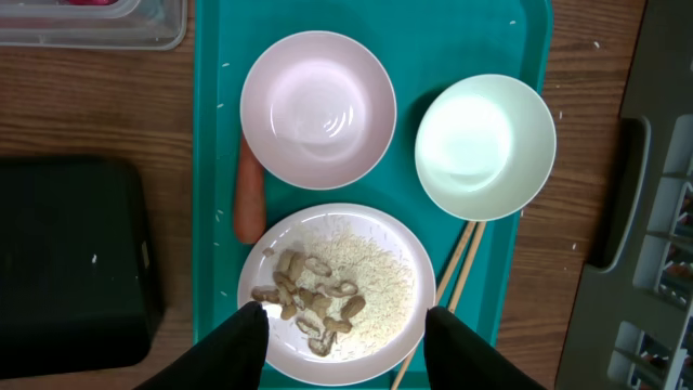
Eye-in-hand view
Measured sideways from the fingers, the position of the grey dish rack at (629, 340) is 26 cm to the right.
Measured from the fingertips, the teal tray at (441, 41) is 29 cm away.
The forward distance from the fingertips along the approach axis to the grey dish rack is 16 cm.
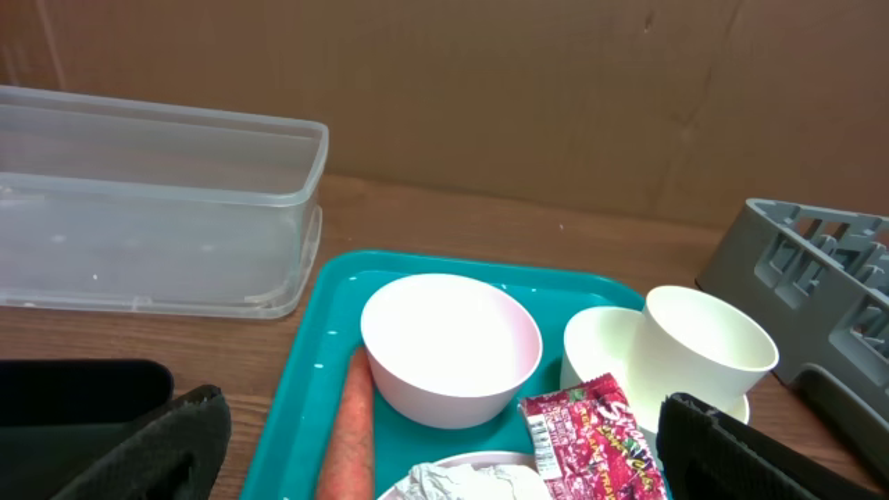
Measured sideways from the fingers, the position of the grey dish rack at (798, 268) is 31 cm to the right.
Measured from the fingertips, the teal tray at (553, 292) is 36 cm away.
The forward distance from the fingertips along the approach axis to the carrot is 8 cm.
